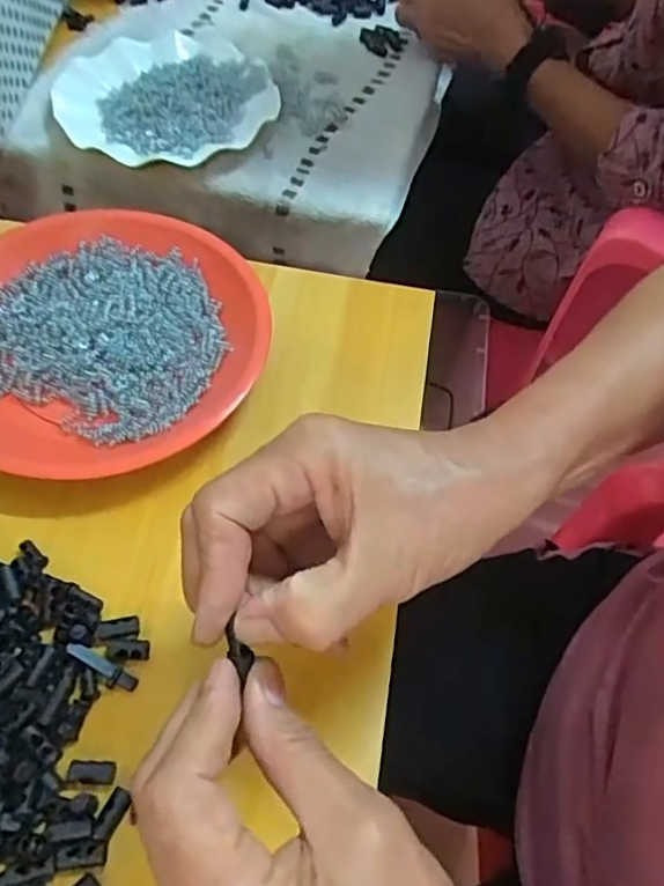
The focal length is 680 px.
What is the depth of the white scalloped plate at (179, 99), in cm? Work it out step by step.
Edge pixels: (50, 99), (280, 99)
Physical size ≈ 20.4 cm
Size in the image = 280 - 50 = 230 px
Depth = focal length · physical size / size in the image = 680 · 20.4 / 230 = 60.3 cm
